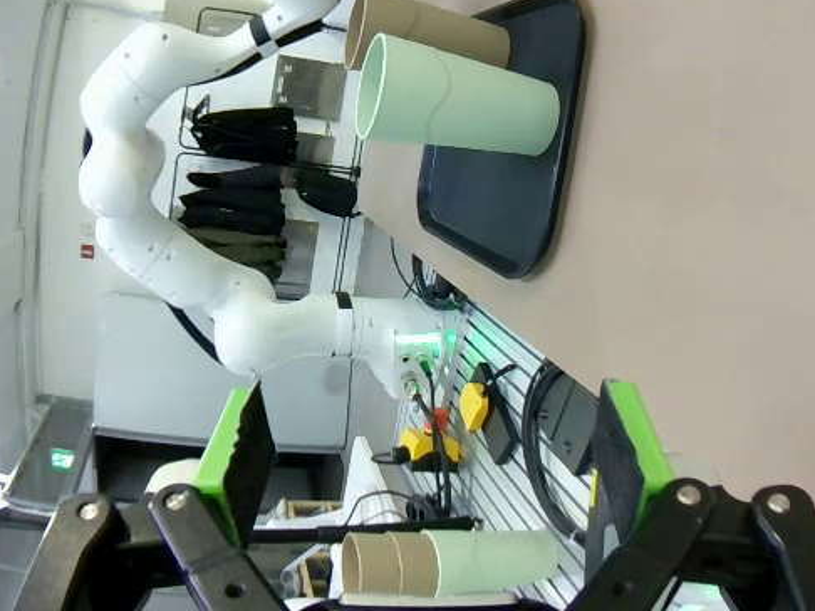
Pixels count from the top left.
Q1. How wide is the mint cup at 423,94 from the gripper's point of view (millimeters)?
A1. 71

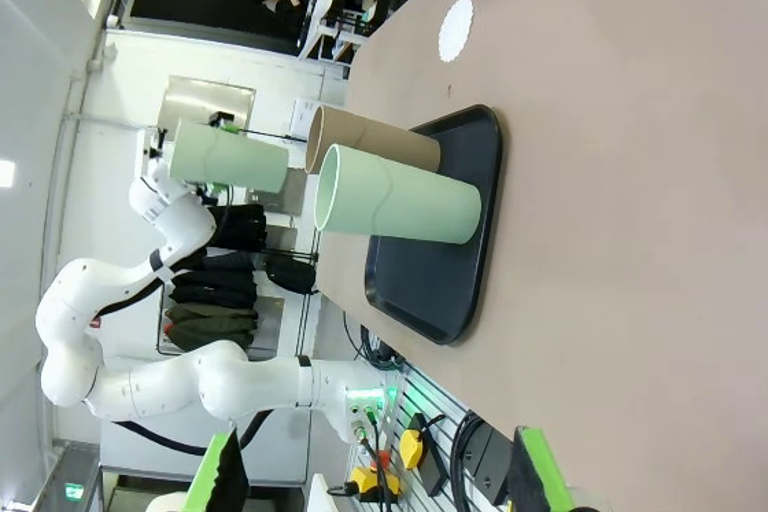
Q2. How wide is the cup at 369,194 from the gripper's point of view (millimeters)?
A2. 69

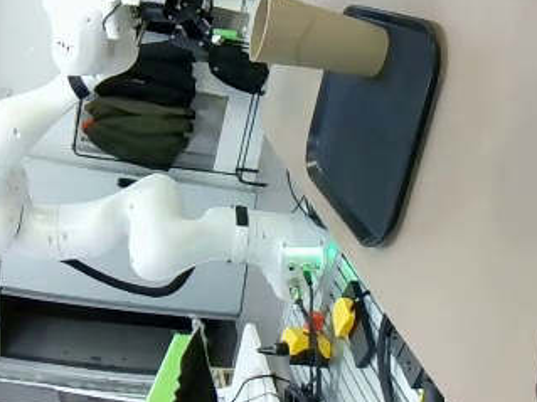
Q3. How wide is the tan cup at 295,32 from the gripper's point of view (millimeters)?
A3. 68

